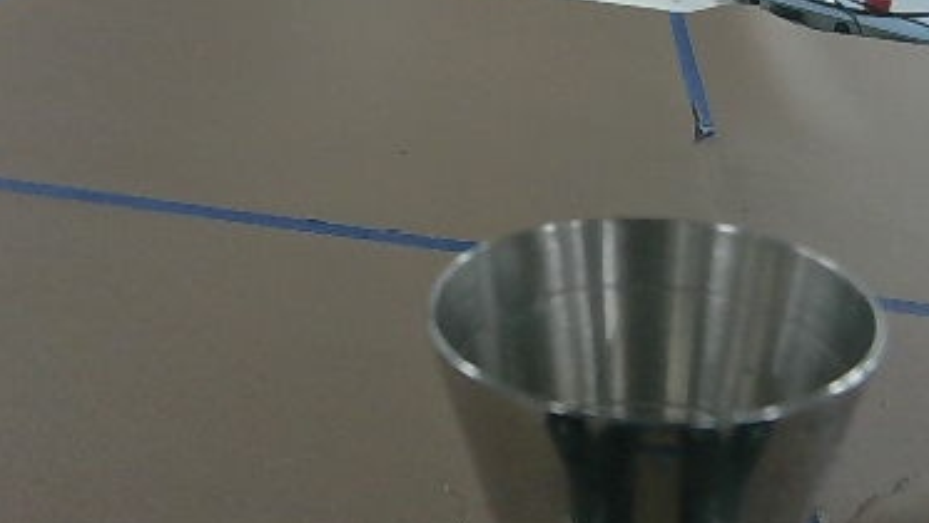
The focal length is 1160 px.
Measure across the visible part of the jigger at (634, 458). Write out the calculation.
Actual span ≈ 5.4 cm
Edge pixels: (471, 458), (830, 458)
Apparent span = 830 − 471 = 359 px
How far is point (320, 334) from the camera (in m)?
0.373
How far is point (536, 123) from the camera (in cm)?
57.7
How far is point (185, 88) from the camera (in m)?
0.559
